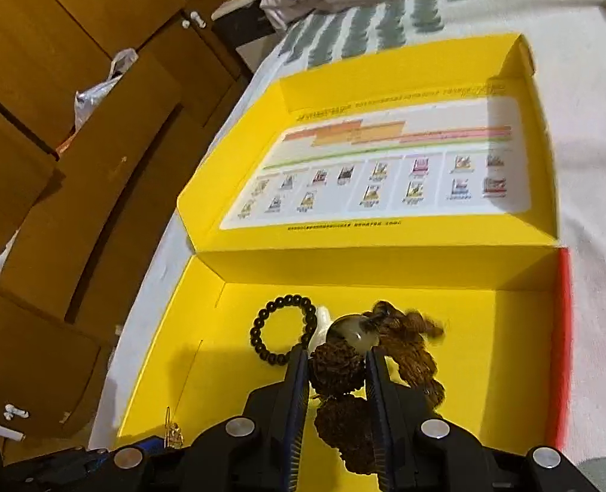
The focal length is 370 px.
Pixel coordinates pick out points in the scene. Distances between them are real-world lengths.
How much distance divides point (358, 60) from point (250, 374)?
37.5 centimetres

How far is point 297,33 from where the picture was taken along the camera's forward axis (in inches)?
28.51

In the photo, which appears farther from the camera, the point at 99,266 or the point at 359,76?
the point at 99,266

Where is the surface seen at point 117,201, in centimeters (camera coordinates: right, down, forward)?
(-55.2, -13.6, 100.1)

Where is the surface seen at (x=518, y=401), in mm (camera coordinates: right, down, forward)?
(135, 98, 190)

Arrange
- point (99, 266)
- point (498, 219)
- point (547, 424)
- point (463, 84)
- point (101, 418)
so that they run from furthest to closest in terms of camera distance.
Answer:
point (99, 266) → point (101, 418) → point (463, 84) → point (498, 219) → point (547, 424)

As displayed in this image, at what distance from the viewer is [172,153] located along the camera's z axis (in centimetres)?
117.7

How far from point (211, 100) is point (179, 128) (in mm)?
365

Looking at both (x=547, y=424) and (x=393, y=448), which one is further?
(x=547, y=424)

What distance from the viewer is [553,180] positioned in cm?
18.1

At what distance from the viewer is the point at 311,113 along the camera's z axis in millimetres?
466

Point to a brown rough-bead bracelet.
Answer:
[405, 331]

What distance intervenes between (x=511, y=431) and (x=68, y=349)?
1191mm

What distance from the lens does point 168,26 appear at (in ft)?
4.054

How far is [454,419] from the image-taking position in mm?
204

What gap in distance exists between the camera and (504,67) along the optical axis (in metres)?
0.335

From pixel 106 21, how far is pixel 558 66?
1.349 metres

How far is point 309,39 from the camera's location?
2.124ft
